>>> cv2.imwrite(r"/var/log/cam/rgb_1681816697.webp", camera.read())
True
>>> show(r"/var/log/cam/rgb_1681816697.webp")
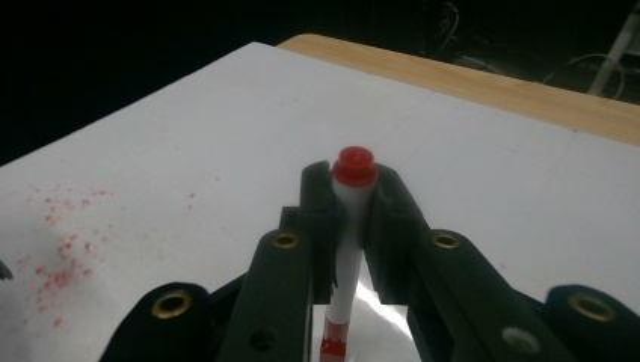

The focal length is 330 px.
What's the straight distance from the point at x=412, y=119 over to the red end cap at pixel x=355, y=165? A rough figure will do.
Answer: 0.23 m
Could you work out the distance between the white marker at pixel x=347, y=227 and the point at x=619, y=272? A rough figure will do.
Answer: About 0.18 m.
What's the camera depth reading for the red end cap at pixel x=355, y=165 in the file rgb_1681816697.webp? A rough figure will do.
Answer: Maybe 0.08 m.
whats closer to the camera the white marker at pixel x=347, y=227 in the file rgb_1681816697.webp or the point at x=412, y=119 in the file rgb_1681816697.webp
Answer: The nearer one is the white marker at pixel x=347, y=227 in the file rgb_1681816697.webp.
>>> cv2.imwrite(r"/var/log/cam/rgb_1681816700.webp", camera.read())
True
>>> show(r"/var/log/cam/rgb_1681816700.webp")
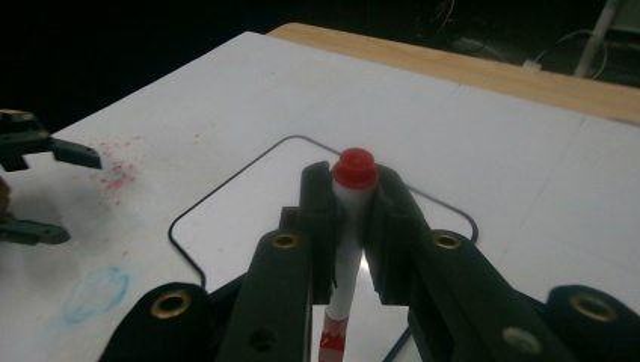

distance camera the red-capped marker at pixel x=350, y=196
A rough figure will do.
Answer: About 0.09 m.
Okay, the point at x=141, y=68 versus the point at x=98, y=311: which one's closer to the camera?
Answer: The point at x=98, y=311 sits closer.
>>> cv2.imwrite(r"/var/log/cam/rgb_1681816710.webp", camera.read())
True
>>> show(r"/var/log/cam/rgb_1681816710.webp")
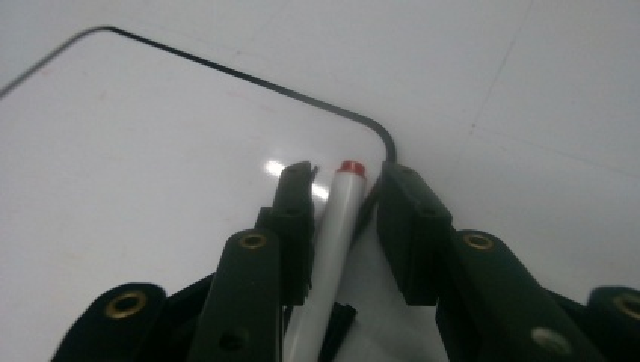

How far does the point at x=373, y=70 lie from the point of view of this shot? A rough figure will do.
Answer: 0.15 m from the camera.
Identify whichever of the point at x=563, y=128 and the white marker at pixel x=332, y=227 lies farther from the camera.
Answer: That's the point at x=563, y=128.
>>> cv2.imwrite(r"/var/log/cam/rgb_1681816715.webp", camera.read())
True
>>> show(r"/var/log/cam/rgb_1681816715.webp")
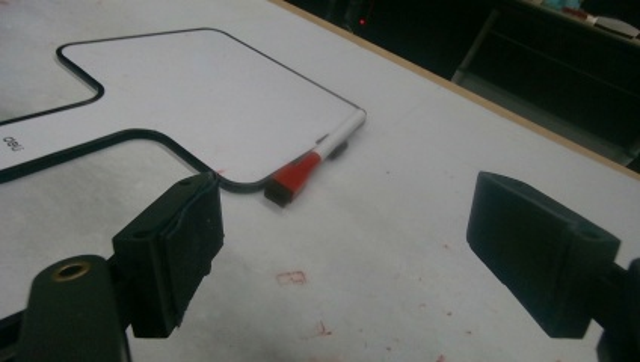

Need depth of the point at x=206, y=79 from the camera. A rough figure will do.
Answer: Approximately 0.27 m.
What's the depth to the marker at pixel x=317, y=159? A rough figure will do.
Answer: That's 0.22 m.
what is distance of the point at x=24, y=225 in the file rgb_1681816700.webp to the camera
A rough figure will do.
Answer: Estimated at 0.24 m.
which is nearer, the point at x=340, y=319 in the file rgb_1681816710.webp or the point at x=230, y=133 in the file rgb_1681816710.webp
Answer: The point at x=340, y=319 in the file rgb_1681816710.webp is closer to the camera.
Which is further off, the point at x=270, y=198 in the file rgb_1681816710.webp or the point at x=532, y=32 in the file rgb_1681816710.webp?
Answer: The point at x=532, y=32 in the file rgb_1681816710.webp is deeper.
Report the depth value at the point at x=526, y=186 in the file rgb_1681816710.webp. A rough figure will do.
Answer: Somewhere near 0.11 m.
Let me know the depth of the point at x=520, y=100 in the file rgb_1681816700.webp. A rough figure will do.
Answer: Depth: 0.33 m.
